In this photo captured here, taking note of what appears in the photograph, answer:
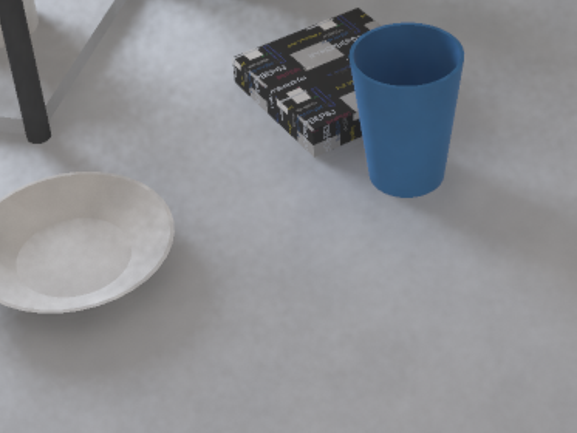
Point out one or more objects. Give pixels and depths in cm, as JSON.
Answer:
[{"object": "cup", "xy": [407, 113], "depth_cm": 93.3}, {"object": "plate", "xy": [68, 242], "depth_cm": 97.5}]

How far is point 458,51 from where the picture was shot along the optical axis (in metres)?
0.95

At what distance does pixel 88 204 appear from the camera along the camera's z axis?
3.271 feet

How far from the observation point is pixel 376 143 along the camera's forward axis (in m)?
0.97

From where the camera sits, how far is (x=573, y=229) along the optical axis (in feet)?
3.15

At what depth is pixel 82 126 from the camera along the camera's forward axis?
1.08m

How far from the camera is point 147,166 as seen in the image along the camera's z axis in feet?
3.42

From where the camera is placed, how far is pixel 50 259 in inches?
37.91
